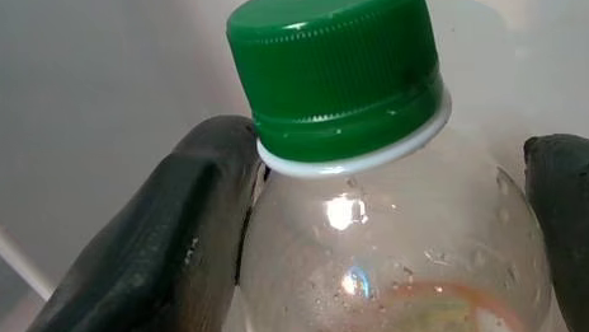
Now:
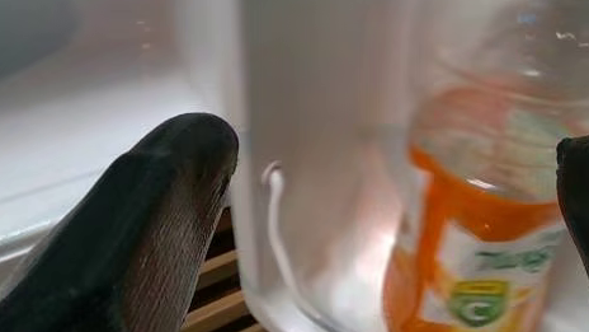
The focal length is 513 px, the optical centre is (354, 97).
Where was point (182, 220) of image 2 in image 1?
on the gripper
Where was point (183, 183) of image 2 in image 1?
on the gripper
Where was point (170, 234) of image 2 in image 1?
on the gripper
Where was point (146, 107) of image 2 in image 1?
hidden
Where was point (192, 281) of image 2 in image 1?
on the gripper
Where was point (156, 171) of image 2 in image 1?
on the gripper
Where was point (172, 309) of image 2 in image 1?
on the gripper
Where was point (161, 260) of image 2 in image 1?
on the gripper
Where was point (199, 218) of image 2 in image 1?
on the gripper
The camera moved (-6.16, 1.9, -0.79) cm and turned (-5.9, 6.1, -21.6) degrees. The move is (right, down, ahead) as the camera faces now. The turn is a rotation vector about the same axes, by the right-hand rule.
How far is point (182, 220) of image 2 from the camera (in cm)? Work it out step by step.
In image 1: it moves with the camera, so can't triangulate
Depth ≈ 7.5 cm
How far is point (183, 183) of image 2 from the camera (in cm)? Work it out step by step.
In image 1: it moves with the camera, so can't triangulate
Depth ≈ 7.4 cm
